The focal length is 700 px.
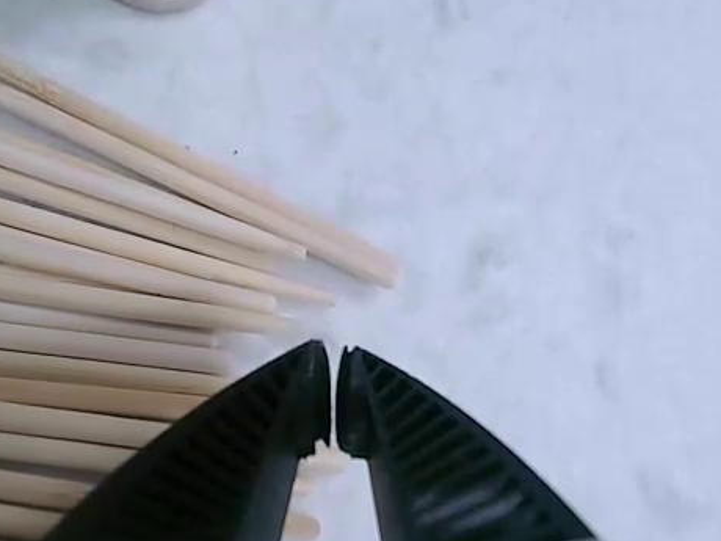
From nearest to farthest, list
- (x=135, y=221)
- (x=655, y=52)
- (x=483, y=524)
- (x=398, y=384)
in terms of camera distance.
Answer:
1. (x=483, y=524)
2. (x=398, y=384)
3. (x=135, y=221)
4. (x=655, y=52)

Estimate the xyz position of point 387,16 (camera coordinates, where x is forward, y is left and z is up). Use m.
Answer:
(0.225, -0.009, 0.081)

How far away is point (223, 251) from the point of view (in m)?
0.184

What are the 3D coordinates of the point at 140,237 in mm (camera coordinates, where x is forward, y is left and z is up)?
(182, 56, 8)

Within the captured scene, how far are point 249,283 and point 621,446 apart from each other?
11.2cm

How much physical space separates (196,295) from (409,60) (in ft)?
0.332

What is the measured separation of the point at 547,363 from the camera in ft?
0.654

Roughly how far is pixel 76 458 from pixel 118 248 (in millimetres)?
50

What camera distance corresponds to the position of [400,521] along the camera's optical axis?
0.090m

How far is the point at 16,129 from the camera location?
0.591ft

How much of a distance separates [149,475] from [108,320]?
82 mm

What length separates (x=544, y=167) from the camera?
222 mm

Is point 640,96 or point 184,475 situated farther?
point 640,96

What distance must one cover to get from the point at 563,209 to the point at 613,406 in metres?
0.061

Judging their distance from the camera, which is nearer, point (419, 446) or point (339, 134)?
point (419, 446)

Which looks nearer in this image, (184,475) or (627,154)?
(184,475)

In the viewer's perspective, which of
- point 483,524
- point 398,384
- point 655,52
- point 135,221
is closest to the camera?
point 483,524

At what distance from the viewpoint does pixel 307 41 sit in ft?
0.698

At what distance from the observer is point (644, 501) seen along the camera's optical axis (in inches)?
7.64

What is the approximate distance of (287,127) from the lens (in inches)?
7.90

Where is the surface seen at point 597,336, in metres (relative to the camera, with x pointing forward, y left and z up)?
(0.206, -0.070, -0.019)

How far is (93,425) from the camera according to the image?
162mm

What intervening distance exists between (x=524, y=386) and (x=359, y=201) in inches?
2.71
